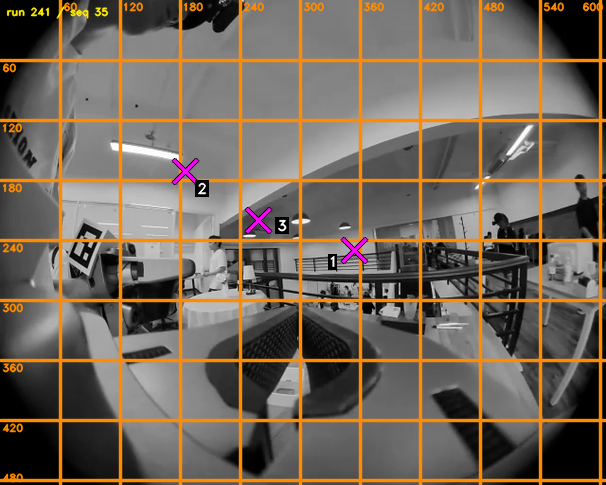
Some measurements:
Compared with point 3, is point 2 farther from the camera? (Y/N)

N

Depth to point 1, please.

6.09 m

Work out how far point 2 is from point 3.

3.69 m

